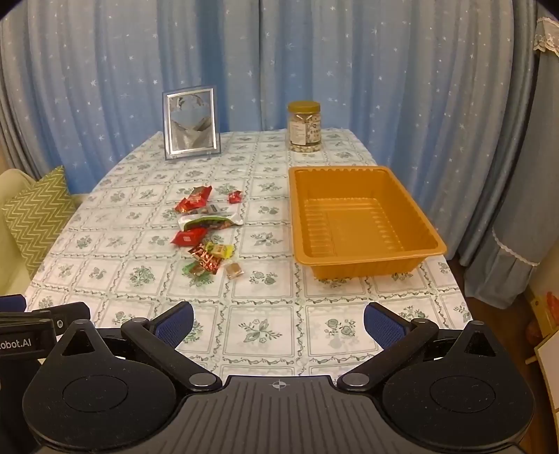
Looking through the camera, pixel (x=283, y=191) is about 55.5 cm away.
Pixel (x=224, y=316) is more remote from the camera than pixel (x=76, y=326) by 26.1 cm.
Ranking pixel (x=168, y=51) and pixel (x=335, y=373) by depth, the farther comes out as pixel (x=168, y=51).
In camera coordinates, pixel (x=402, y=57) has a depth of 74.7 cm.
